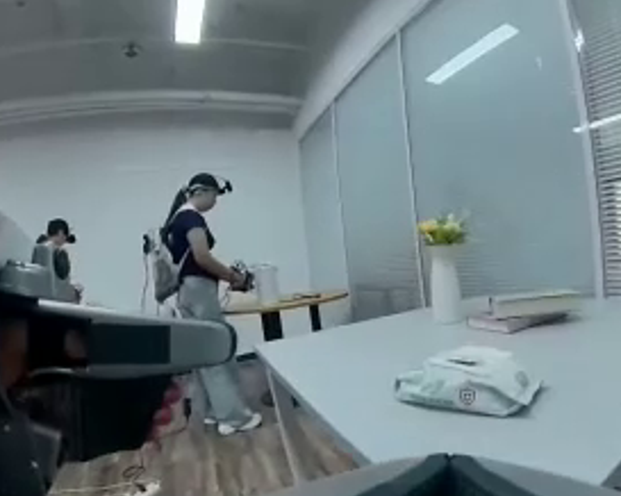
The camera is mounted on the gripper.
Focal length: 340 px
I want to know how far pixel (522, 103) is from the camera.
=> Approximately 117 centimetres.
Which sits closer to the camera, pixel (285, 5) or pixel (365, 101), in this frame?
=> Pixel (365, 101).
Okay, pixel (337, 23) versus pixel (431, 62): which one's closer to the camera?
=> Pixel (431, 62).
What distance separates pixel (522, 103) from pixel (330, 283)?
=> Approximately 254 centimetres.
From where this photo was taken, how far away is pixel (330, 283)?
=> Approximately 344 centimetres.
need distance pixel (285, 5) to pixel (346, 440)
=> Approximately 422 centimetres.
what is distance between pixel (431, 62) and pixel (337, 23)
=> Approximately 170 centimetres.
